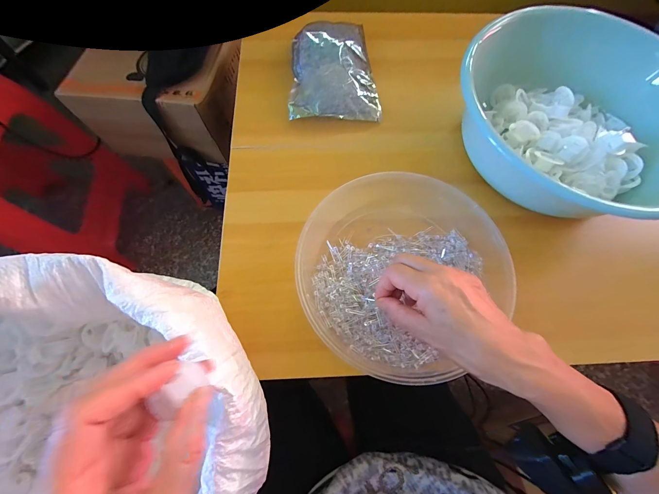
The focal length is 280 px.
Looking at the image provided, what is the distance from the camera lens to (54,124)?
659mm

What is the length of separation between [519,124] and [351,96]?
0.224m

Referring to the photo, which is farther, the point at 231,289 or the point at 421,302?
the point at 231,289

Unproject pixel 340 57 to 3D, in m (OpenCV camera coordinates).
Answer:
(0.016, -0.282, 0.415)

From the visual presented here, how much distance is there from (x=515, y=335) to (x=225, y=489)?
0.245 meters

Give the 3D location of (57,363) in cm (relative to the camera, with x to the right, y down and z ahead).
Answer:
(-31.8, 13.6, 32.4)

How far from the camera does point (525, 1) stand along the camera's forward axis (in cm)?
80.1

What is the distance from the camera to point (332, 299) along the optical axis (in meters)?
0.311

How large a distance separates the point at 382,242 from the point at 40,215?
1148 millimetres

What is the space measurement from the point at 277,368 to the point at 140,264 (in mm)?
766

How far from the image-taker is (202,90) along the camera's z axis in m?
0.501

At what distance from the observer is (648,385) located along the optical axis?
803 millimetres

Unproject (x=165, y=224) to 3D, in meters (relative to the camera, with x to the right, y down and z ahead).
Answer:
(-0.539, -0.073, 0.914)

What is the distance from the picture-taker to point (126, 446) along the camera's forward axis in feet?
0.509

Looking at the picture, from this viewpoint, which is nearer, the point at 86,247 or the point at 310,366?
the point at 310,366

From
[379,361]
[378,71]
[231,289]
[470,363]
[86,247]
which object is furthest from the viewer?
[86,247]

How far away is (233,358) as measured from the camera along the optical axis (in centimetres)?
23.2

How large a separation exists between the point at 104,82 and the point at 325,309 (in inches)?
23.02

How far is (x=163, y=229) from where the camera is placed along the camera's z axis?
0.906 metres

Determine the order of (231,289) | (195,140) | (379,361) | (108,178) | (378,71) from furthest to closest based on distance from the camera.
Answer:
(108,178), (195,140), (378,71), (231,289), (379,361)

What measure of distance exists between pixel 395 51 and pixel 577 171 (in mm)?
334

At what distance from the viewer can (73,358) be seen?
0.334 metres
